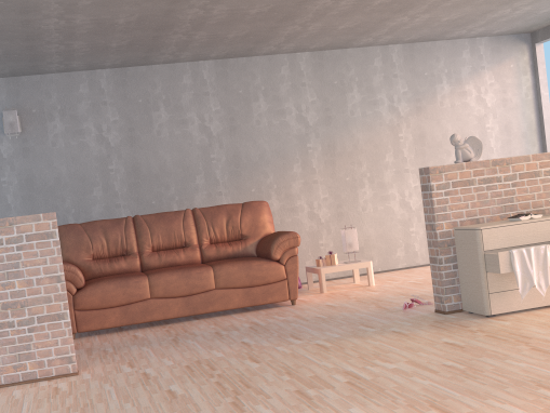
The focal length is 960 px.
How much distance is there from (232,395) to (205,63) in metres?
5.76

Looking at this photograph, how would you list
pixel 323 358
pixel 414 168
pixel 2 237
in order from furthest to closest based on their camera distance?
1. pixel 414 168
2. pixel 2 237
3. pixel 323 358

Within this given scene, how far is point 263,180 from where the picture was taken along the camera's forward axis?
10214 millimetres

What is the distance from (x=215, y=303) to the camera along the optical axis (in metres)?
8.32

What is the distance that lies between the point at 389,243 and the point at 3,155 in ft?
13.6

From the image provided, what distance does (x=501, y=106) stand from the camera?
10.8 meters

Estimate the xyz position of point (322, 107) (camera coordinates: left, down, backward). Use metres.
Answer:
(-0.52, -1.06, -10.36)

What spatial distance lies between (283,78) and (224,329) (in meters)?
3.65

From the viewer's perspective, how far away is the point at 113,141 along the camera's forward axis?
9883mm

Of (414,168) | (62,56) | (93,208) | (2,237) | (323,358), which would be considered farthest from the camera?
(414,168)

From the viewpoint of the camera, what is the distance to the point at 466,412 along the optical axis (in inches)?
154

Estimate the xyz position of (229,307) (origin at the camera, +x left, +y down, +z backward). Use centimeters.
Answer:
(39, 88, -835)

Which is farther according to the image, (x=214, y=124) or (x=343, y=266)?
(x=214, y=124)

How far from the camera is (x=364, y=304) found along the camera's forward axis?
7919mm

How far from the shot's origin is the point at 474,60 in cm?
1075

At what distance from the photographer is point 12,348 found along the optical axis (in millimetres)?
6114

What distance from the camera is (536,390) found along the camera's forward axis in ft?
13.6

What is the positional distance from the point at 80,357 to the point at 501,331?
307cm

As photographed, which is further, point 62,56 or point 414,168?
point 414,168

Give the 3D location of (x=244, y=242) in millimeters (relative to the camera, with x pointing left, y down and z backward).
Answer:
(282, 342, -9036)

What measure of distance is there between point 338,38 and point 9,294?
4786 mm

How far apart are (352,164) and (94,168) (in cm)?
274
